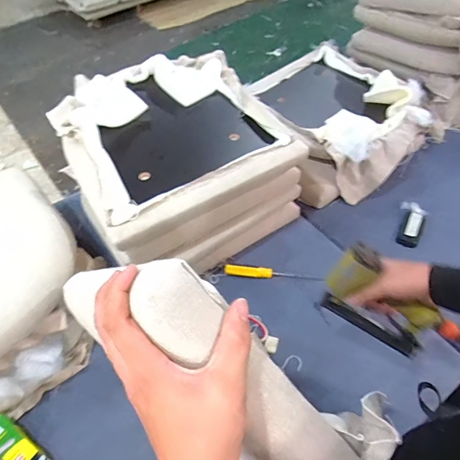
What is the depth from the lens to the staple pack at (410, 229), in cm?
94.9
